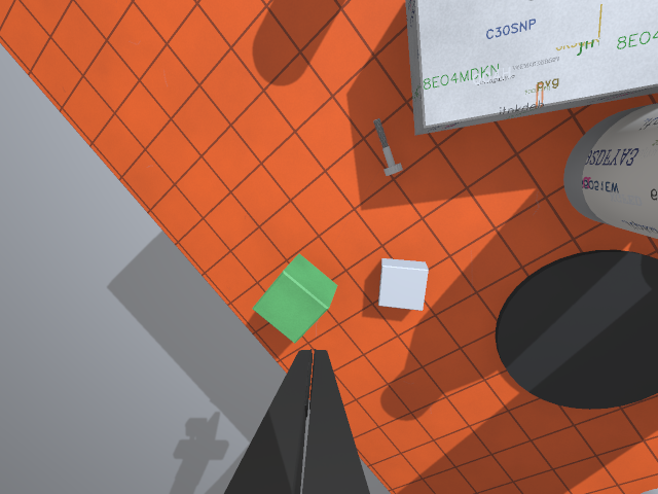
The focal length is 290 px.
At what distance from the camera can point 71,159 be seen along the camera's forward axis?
1.11m

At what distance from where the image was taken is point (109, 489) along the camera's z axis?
170.3cm

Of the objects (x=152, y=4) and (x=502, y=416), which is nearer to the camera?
(x=152, y=4)

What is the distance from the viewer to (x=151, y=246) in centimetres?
116.2

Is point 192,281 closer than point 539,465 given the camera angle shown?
No

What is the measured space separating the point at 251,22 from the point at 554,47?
143 mm

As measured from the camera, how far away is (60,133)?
1093 mm

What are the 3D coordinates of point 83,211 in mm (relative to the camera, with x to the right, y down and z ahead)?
(-1001, -145, 1174)

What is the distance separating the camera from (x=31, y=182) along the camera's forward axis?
118.2 centimetres

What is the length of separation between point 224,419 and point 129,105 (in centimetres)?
153.3

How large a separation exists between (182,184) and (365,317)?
0.15 m

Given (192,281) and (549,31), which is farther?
(192,281)

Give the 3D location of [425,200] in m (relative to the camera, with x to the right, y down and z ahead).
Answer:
(0.055, -0.027, 0.166)

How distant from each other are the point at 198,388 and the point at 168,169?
1.44m

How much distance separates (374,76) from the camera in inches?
6.01

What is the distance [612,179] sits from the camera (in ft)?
0.39

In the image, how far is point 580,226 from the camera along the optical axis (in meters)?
0.15
